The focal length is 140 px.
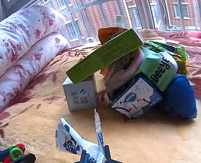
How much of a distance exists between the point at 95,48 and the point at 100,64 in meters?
0.442

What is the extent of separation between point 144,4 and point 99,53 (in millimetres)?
510

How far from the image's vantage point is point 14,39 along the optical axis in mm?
479

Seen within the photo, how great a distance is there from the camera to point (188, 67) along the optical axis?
1.108 ft

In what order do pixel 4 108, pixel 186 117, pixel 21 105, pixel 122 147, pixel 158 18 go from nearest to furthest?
pixel 122 147 → pixel 186 117 → pixel 21 105 → pixel 4 108 → pixel 158 18

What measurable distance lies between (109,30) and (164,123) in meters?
0.205

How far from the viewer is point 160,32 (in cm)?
58.8

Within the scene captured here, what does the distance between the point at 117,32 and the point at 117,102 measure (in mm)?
148

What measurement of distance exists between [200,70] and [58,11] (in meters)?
0.906

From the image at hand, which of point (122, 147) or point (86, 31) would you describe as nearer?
point (122, 147)

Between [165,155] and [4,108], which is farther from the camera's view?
[4,108]

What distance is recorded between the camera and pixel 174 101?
0.634ft

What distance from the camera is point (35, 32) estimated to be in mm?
567

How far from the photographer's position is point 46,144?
224 millimetres

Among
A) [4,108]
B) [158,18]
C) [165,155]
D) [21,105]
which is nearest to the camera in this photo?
[165,155]

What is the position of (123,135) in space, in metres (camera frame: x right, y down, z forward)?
(0.034, 0.078, 0.197)

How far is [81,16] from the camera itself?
0.854 m

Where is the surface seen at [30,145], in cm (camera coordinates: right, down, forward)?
(-13.7, 11.8, 23.1)

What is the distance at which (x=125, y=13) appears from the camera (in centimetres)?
73.7

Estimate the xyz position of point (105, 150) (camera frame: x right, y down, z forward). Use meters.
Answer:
(0.004, 0.054, 0.103)

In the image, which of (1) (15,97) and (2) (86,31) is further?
(2) (86,31)

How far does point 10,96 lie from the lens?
1.459 feet

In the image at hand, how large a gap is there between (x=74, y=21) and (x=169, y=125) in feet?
2.905
